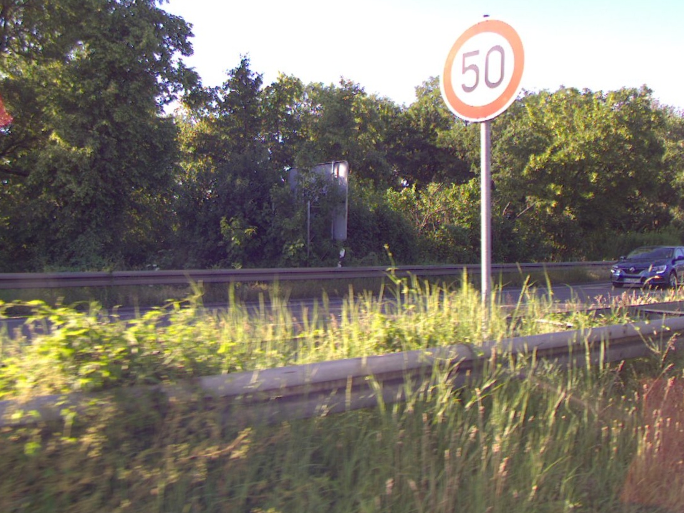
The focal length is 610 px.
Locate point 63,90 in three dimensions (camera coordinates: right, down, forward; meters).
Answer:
(-9.51, -5.47, 19.69)

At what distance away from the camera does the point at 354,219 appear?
22487mm

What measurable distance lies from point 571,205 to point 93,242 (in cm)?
2268

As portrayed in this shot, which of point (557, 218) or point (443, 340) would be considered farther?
point (557, 218)

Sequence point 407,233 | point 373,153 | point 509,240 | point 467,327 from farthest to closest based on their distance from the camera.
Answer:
1. point 373,153
2. point 509,240
3. point 407,233
4. point 467,327

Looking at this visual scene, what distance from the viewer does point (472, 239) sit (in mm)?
29733

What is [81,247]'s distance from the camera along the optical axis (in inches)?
724

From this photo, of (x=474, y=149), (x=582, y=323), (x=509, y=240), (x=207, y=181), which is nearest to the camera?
(x=582, y=323)

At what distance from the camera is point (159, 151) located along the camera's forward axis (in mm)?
21017

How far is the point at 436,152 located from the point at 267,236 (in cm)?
4335

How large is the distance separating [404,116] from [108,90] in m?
45.8

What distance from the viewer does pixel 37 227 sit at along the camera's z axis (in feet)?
63.7

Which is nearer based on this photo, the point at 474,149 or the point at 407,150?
the point at 474,149

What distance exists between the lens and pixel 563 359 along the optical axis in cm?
499

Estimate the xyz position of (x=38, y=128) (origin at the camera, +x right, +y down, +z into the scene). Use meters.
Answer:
(-11.23, -4.56, 21.23)

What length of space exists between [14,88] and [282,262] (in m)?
12.4

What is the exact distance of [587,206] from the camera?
1316 inches

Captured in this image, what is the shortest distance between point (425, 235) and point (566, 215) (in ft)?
23.5

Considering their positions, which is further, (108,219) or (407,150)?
(407,150)

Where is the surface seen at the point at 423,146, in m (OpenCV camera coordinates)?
(7.26, -9.82, 58.07)

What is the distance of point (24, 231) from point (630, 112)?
2745 cm

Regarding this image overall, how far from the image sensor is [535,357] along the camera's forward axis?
4.75 metres

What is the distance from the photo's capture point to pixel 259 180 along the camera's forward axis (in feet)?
63.3
